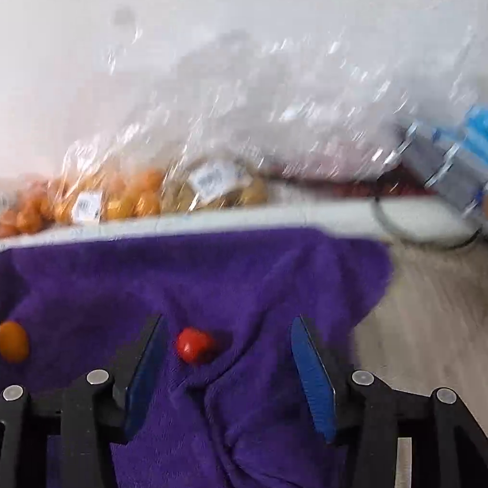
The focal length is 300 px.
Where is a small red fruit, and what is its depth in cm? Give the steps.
Pixel: (194, 346)
Edges: (175, 345), (216, 345)
Size in the image = 216 - 175 = 41 px
Actual size ≈ 2.5 cm
Depth = focal length · actual size / size in the image = 300 · 2.5 / 41 = 18.3 cm
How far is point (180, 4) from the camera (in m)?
0.255
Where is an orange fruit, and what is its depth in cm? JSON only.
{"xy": [10, 337], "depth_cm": 18.8}
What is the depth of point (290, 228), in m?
0.208
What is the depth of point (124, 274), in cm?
24.4
